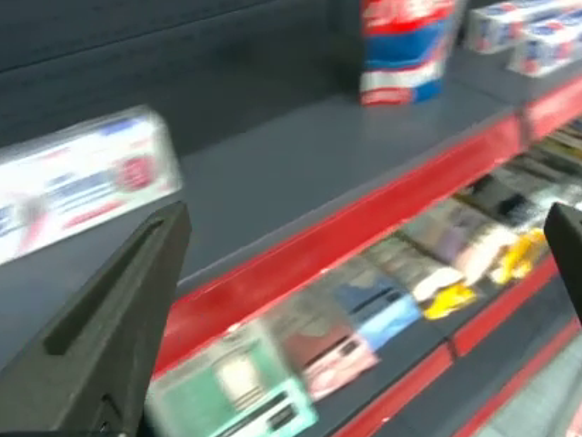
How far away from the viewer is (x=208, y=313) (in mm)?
317

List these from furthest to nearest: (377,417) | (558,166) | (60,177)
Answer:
1. (558,166)
2. (377,417)
3. (60,177)

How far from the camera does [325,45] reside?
0.614m

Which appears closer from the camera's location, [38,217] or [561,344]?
[38,217]

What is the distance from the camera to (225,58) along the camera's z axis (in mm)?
594

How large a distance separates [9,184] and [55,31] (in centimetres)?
22.9

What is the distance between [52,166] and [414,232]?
675mm

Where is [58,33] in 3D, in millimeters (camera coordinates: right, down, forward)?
(-230, -183, 489)

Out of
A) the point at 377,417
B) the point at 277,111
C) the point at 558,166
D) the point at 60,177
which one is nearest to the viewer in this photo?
the point at 60,177

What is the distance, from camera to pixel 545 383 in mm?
1164

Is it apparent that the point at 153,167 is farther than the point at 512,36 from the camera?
No

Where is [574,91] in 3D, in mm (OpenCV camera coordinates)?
(312, -141, 489)

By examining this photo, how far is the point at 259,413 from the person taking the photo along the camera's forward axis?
0.617 meters

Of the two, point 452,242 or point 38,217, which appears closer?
point 38,217

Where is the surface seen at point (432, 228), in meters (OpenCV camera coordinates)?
(0.267, 0.020, 0.854)

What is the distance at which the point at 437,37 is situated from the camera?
1.438 ft

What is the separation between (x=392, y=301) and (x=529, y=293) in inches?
11.45

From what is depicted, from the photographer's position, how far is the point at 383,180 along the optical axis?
0.373m

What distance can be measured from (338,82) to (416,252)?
42.1cm

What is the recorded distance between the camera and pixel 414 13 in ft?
1.343

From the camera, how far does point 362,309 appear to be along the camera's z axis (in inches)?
29.06

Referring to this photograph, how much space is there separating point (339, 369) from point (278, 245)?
408 mm

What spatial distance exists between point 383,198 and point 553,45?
28.2cm
